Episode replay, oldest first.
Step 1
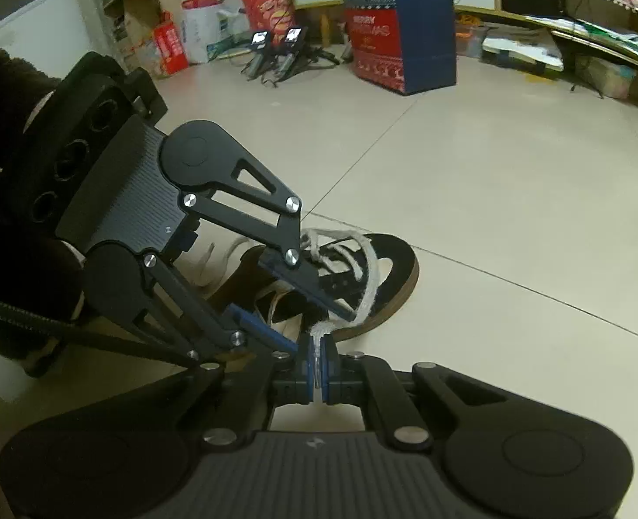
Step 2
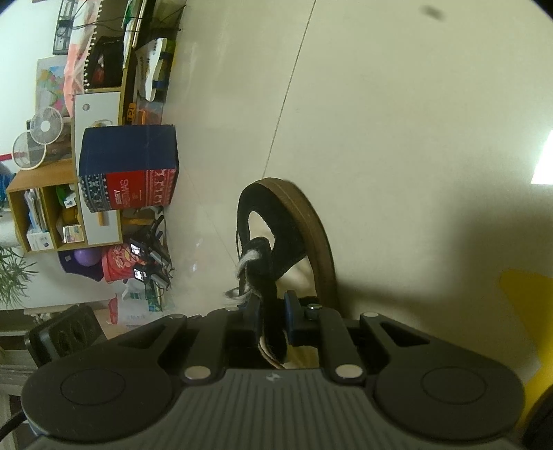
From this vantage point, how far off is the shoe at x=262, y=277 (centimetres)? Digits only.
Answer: 19.4
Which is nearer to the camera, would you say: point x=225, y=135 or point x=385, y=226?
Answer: point x=385, y=226
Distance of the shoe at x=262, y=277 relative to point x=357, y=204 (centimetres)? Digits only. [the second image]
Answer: 9.0
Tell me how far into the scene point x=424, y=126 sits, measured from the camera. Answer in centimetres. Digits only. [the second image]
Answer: 12.6
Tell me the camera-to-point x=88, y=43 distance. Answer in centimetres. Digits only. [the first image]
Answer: 157.7
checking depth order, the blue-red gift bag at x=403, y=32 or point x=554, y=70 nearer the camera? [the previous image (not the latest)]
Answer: blue-red gift bag at x=403, y=32
